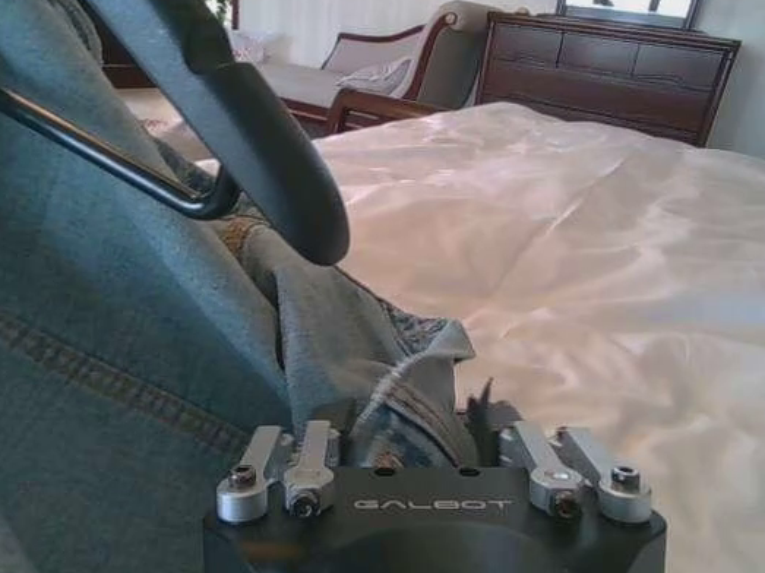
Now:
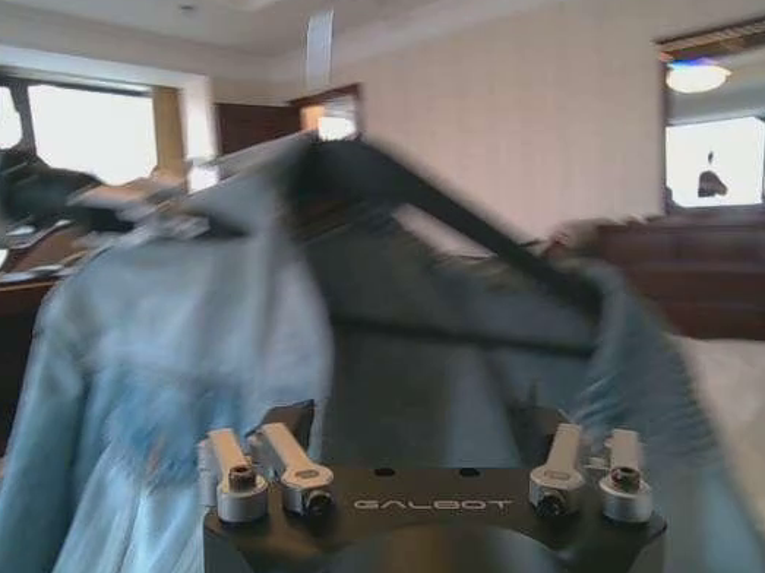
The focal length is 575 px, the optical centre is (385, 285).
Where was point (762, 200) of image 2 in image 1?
[650, 13]
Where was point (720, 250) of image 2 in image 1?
[601, 58]
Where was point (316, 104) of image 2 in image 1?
out of view
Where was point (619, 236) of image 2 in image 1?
[508, 27]
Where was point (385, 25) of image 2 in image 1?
out of view
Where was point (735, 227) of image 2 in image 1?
[621, 34]
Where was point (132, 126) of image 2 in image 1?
out of view
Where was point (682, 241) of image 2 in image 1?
[567, 42]
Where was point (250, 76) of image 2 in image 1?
out of view
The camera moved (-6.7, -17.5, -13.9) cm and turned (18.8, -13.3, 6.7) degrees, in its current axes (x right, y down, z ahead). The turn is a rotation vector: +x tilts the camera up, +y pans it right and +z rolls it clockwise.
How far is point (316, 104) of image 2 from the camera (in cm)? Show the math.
In image 1: out of view, so can't triangulate
Depth ≈ 506.6 cm
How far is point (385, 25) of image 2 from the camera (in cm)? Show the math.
In image 1: out of view, so can't triangulate
Depth ≈ 447.0 cm
